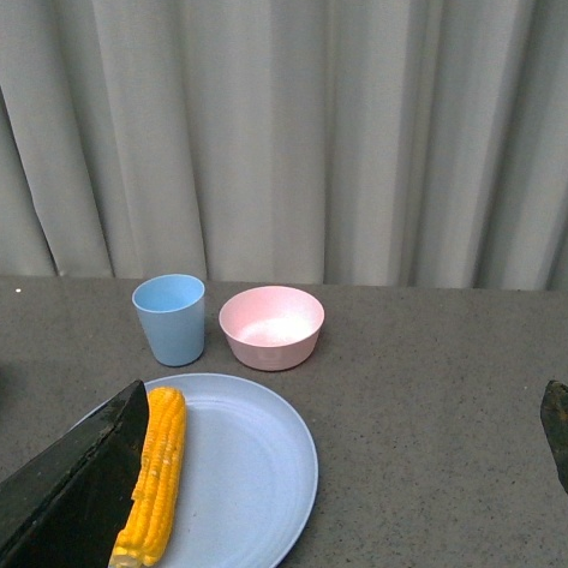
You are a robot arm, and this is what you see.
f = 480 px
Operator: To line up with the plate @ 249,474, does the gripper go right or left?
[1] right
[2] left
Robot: [2] left
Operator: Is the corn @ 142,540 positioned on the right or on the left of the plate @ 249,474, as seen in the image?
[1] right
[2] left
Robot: [2] left
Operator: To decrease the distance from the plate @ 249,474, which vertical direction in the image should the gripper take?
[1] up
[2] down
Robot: [2] down
